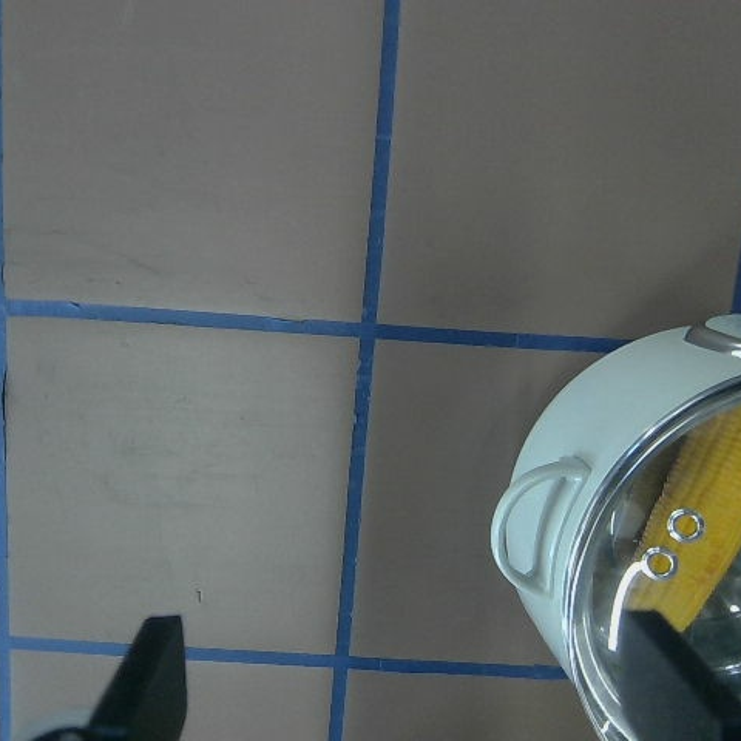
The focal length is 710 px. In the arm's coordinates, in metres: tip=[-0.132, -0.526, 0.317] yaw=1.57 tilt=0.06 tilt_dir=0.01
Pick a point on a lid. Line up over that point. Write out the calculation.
Lid: at (709, 524)
Spot straight below the gripper: (359, 380)
Error right in the image ~ 0.191 m
Error up in the image ~ -0.067 m
Image right, in the arm's axes = (cos(yaw), sin(yaw)) = (cos(1.57), sin(1.57)) = (0.001, 1.000)
Image up, in the arm's axes = (-sin(yaw), cos(yaw)) = (-1.000, 0.001)
Move = error right * image right + error up * image up = 0.191 * (0.001, 1.000) + (-0.067) * (-1.000, 0.001) = (0.067, 0.191) m
Goal = tip + move = (-0.132, -0.526) + (0.067, 0.191) = (-0.065, -0.335) m
Distance to move = sqrt(0.067**2 + 0.191**2) = 0.202 m
Lined up to begin with (within 0.02 m)? 0.202 >= 0.02, so no
